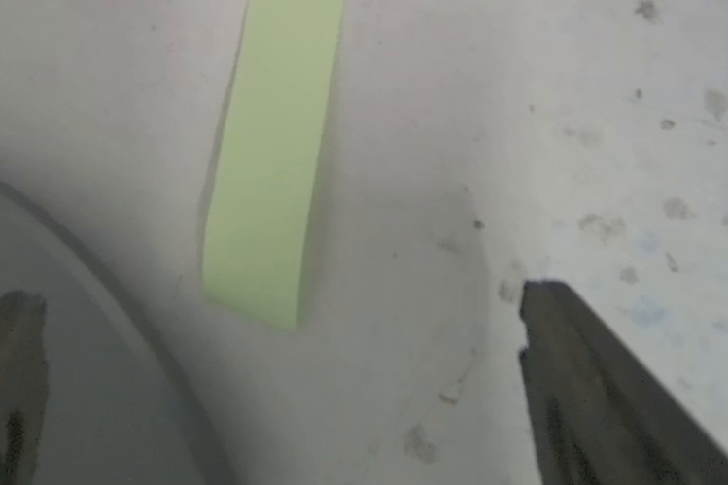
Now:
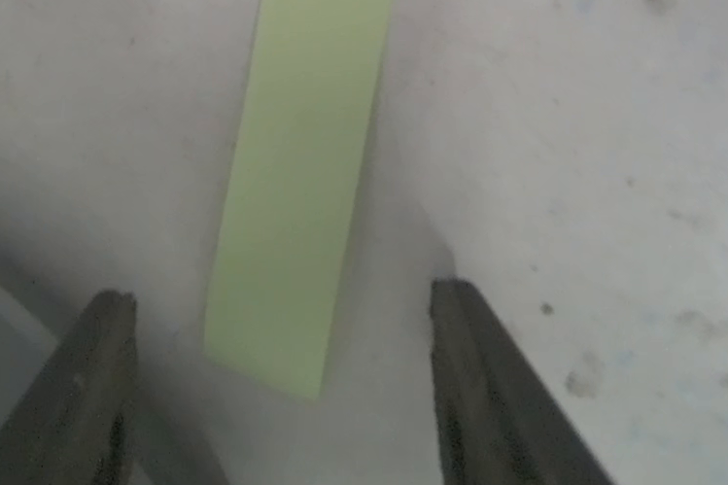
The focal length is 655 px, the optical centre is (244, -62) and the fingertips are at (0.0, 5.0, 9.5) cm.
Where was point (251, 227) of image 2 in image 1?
[239, 176]
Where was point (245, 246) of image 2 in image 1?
[234, 193]
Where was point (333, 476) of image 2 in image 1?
[313, 405]
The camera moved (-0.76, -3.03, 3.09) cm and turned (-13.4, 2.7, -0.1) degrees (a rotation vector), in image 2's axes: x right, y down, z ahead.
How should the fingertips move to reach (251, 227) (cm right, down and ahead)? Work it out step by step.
In image 1: (239, 176)
Lens distortion: small
With the camera's turn undone = (239, 176) rotated by (13.4, -2.7, 0.1) degrees = (209, 14)
Parallax in y = 14 − 227 = -213 px
Pixels from centre = 14 − (-62) = 76 px
Depth = (focal length × move down − pixels from centre × move ahead) ÷ parallax = (655 × (-3.03) − 76 × 3.09) ÷ (-213) = (-1984.65 − 234.84) ÷ (-213) = -2219.49 ÷ (-213) = 10.4 cm
Right of the camera ≈ 0.1 cm
Down from the camera ≈ 4.3 cm
Offset = (right, down, depth) − fingertips = (0.1, 4.3, 10.4) − (0.0, 5.0, 9.5) = (0.1, -0.7, 0.9) cm
Between the fingers? maybe
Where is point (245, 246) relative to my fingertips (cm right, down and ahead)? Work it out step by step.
In image 1: (234, 193)
Lens distortion: small
With the camera's turn undone = (234, 193) rotated by (13.4, -2.7, 0.1) degrees = (204, 29)
Parallax in y = 29 − 246 = -217 px
Pixels from centre = 29 − (-62) = 91 px
Depth = (focal length × move down − pixels from centre × move ahead) ÷ parallax = (655 × (-3.03) − 91 × 3.09) ÷ (-217) = (-1984.65 − 281.19) ÷ (-217) = -2265.84 ÷ (-217) = 10.4 cm
Right of the camera ≈ 0.0 cm
Down from the camera ≈ 4.6 cm
Offset = (right, down, depth) − fingertips = (0.0, 4.6, 10.4) − (0.0, 5.0, 9.5) = (0.0, -0.4, 0.9) cm
Between the fingers? maybe
